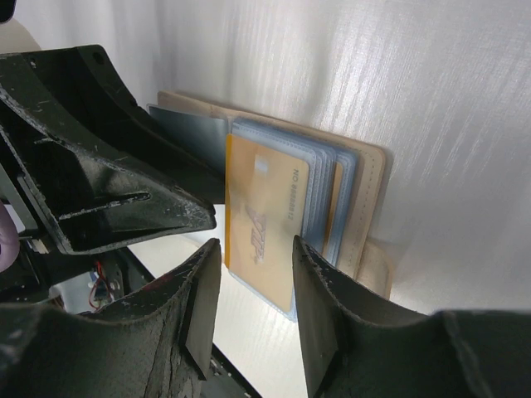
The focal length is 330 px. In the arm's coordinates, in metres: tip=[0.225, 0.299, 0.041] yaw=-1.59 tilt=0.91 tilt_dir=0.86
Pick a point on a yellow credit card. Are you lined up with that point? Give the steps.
Yellow credit card: at (266, 180)
Where the gripper would land if it went straight down: (279, 235)
Error right in the image ≈ -0.007 m
Error up in the image ≈ 0.026 m
Image right, in the arm's axes = (cos(yaw), sin(yaw)) = (cos(-1.59), sin(-1.59)) = (-0.019, -1.000)
Image up, in the arm's axes = (-sin(yaw), cos(yaw)) = (1.000, -0.019)
Move = error right × image right + error up × image up = -0.007 × (-0.019, -1.000) + 0.026 × (1.000, -0.019) = (0.026, 0.007) m
Target = tip + move = (0.225, 0.299) + (0.026, 0.007) = (0.251, 0.306) m
Length of the move = √(0.026² + 0.007²) = 0.027 m
Lined up (within 0.02 m)? 0.027 ≥ 0.02, so no
